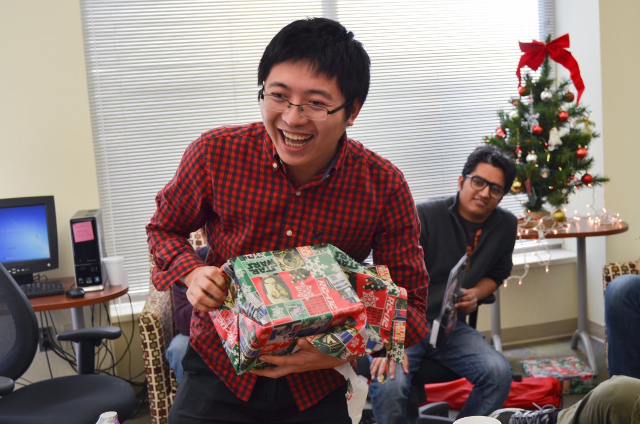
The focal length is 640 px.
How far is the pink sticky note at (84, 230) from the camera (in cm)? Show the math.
Edge pixels: (72, 233), (93, 229)
True span: about 10.1 cm
Apparent span = sqrt((93 - 72)^2 + (233 - 229)^2) = 21 px
Depth = focal length * true span / apparent span = 640 * 10.1 / 21 = 307.8 cm
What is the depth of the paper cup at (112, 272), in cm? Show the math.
Edge pixels: (113, 256), (113, 286)
True span: about 14.5 cm
Apparent span = 286 - 256 = 30 px
Depth = focal length * true span / apparent span = 640 * 14.5 / 30 = 309.3 cm
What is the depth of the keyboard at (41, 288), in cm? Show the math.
Edge pixels: (22, 291), (62, 286)
True span: about 18.7 cm
Apparent span = sqrt((62 - 22)^2 + (291 - 286)^2) = 40 px
Depth = focal length * true span / apparent span = 640 * 18.7 / 40 = 299.2 cm
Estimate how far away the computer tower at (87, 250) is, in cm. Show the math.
Edge pixels: (85, 210), (90, 292)
True span: about 38.4 cm
Apparent span = sqrt((90 - 85)^2 + (292 - 210)^2) = 82 px
Depth = focal length * true span / apparent span = 640 * 38.4 / 82 = 299.7 cm
